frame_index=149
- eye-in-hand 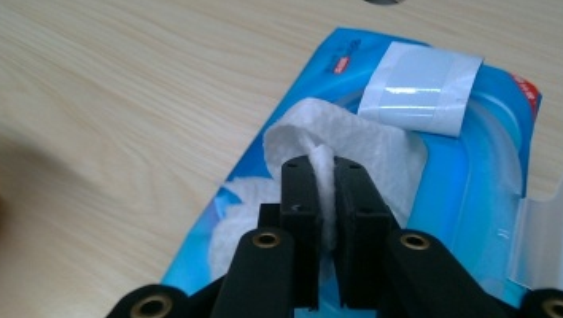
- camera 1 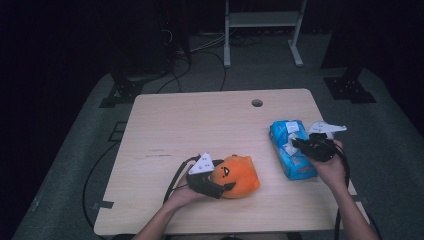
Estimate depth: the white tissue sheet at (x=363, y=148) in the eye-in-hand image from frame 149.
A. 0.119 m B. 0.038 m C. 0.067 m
A
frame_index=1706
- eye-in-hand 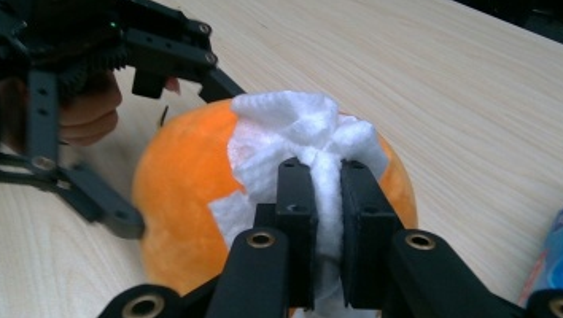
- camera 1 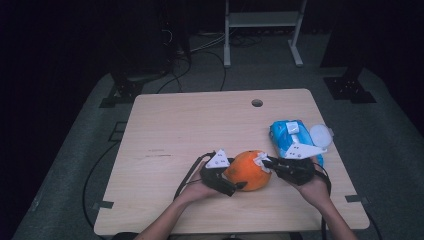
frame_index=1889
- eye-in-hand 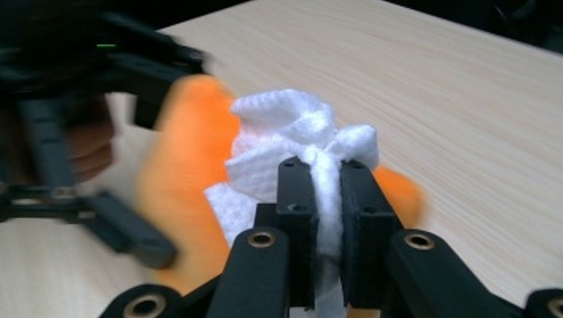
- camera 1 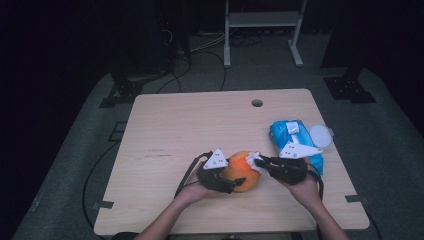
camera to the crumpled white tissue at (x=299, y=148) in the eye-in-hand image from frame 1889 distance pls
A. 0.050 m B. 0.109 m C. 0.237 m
B
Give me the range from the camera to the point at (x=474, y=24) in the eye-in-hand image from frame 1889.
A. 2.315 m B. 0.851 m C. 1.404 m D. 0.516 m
C
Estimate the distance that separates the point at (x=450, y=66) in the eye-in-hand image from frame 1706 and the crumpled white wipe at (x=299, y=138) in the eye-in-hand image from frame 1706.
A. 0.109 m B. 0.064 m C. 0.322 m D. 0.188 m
C
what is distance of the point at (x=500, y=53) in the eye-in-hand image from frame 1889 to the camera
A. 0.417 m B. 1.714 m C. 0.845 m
A
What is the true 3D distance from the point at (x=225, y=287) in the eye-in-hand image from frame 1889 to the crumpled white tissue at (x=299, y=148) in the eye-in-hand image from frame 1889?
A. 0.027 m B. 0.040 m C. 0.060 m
C
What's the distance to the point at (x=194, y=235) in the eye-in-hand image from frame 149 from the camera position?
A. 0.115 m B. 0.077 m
A
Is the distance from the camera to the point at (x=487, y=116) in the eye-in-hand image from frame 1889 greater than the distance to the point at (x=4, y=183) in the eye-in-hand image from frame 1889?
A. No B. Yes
B
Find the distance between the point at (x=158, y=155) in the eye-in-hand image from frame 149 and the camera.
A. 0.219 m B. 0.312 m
A
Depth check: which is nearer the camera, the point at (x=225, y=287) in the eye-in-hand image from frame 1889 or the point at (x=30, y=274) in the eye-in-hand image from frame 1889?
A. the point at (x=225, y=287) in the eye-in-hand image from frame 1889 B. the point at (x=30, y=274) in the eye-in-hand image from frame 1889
A
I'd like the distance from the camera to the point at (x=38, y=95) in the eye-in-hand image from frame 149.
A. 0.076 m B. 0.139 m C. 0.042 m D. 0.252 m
D
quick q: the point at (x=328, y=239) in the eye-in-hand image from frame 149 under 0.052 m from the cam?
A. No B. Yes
A
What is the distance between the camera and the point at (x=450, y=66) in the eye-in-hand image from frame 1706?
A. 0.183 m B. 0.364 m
B
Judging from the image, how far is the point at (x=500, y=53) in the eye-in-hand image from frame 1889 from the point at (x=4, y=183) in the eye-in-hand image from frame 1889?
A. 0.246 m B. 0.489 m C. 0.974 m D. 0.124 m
B
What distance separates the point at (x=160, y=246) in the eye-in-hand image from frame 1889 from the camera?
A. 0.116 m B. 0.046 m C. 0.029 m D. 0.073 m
A
